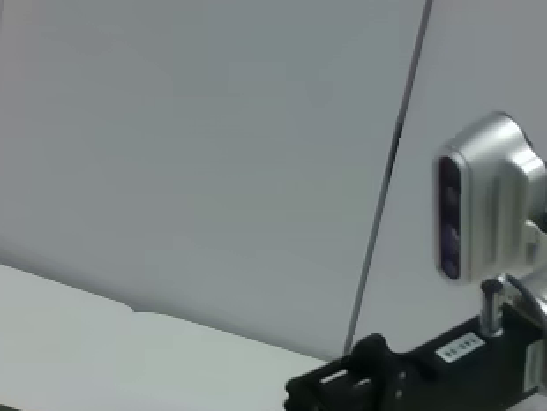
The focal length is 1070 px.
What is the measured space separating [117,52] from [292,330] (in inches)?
11.34

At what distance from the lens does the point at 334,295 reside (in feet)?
2.957

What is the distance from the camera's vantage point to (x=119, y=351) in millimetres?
804

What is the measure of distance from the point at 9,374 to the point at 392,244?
0.337 metres

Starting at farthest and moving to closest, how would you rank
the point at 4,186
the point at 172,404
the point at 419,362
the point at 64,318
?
the point at 4,186 > the point at 64,318 > the point at 172,404 > the point at 419,362

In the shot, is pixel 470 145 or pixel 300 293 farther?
pixel 300 293

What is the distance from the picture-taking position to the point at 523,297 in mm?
543

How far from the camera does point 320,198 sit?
900mm

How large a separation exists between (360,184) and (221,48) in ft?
0.542

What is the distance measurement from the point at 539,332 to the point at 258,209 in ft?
1.333

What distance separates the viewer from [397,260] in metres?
0.884

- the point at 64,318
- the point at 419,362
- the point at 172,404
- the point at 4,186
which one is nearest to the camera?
the point at 419,362

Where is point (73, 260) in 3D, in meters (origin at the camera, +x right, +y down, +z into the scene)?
(-0.184, 0.050, 0.978)

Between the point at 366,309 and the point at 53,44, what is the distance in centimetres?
36.5

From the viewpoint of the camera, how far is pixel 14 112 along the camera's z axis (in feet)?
3.230

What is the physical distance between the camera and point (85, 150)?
965 millimetres

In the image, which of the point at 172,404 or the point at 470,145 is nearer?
the point at 470,145

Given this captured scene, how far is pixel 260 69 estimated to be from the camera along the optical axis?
2.985ft

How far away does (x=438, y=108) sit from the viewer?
868 mm

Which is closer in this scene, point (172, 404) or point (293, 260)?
point (172, 404)

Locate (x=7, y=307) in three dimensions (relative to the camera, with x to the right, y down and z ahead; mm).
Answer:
(-216, 83, 858)

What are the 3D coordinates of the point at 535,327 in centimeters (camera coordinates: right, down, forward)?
(12.7, 6.0, 54.2)

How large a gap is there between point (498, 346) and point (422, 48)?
0.386 metres
